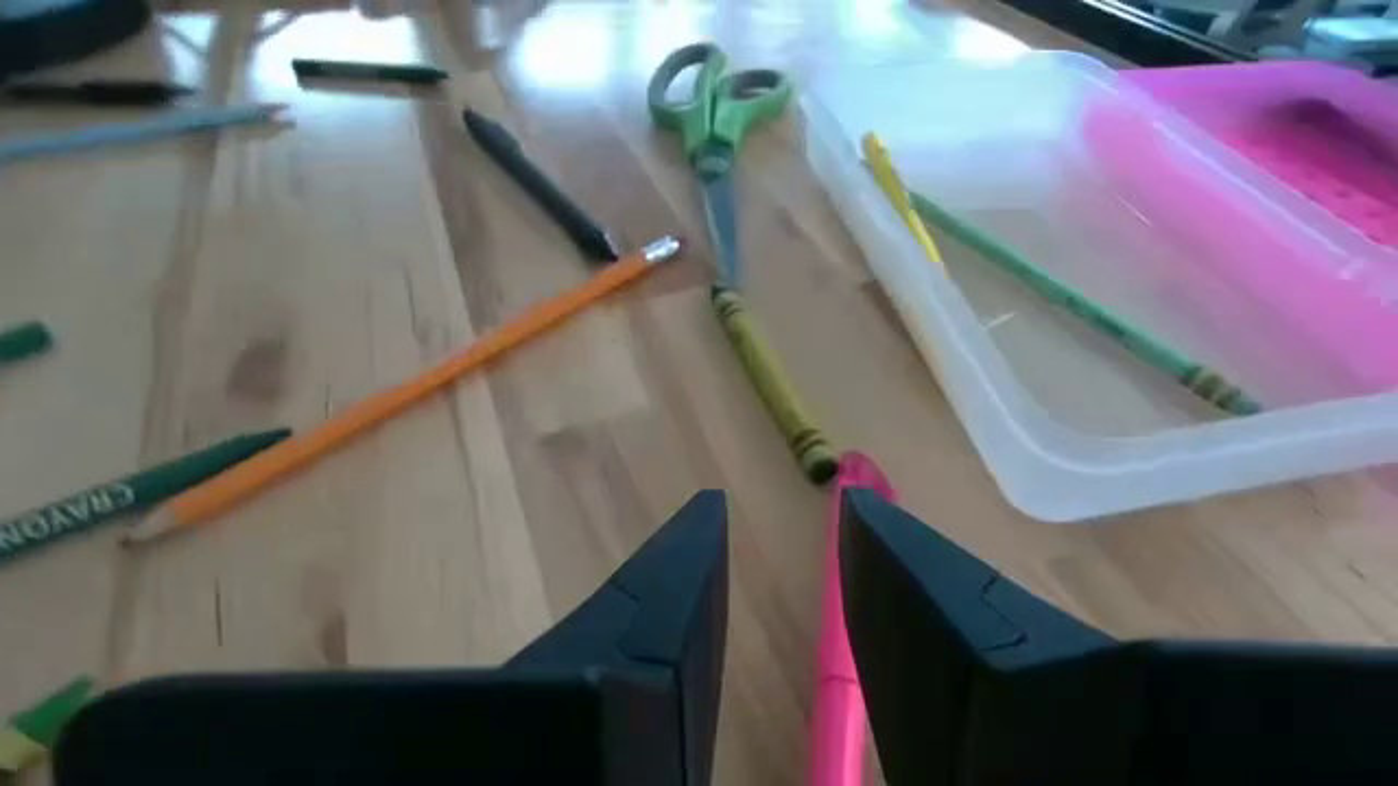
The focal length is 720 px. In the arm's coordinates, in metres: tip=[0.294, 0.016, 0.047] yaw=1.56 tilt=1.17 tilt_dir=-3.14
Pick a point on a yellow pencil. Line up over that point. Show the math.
Yellow pencil: pixel (896, 186)
Going straight down, the gripper lands at: (771, 694)
Error right in the picture ≈ 0.058 m
Error up in the picture ≈ 0.185 m
Picture right, in the arm's axes = (cos(yaw), sin(yaw)) = (cos(1.56), sin(1.56)) = (0.011, 1.000)
Picture up, in the arm's axes = (-sin(yaw), cos(yaw)) = (-1.000, 0.011)
Move = error right × picture right + error up × picture up = 0.058 × (0.011, 1.000) + 0.185 × (-1.000, 0.011) = (-0.184, 0.060) m
Target = tip + move = (0.294, 0.016) + (-0.184, 0.060) = (0.110, 0.076) m
Distance to move = √((-0.184)² + 0.060²) = 0.194 m
Lined up already (within 0.02 m)? 0.194 ≥ 0.02, so no
